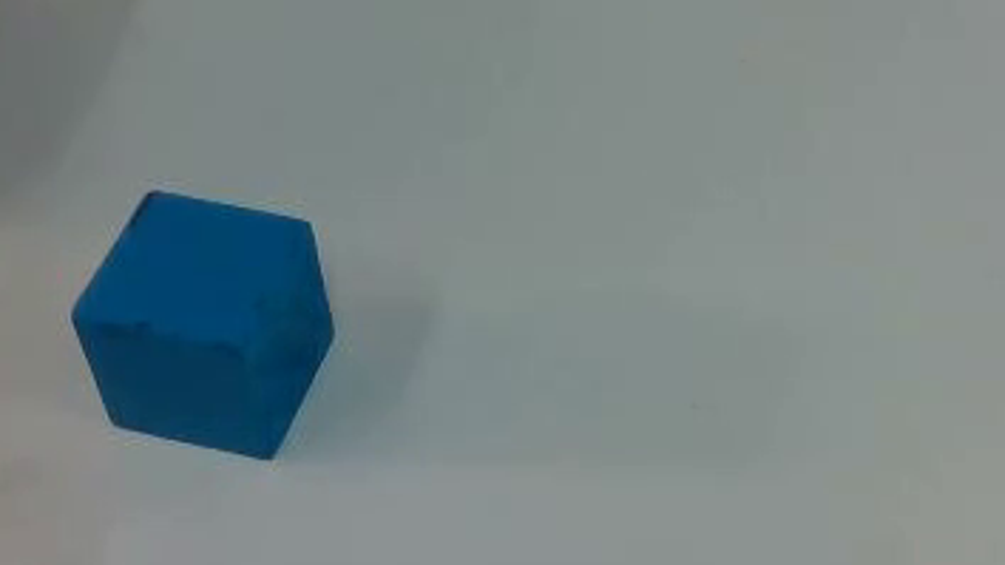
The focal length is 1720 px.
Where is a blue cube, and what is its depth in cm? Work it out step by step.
Position in the image: (205, 327)
Endpoints: (80, 297), (324, 348)
Size in the image = √((324 − 80)² + (348 − 297)²) = 249 px
Actual size ≈ 7.1 cm
Distance = focal length × actual size ÷ size in the image = 1720 × 7.1 ÷ 249 = 49.0 cm
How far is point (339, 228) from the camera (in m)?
0.54
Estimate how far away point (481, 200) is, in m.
0.54
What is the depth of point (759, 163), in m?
0.55
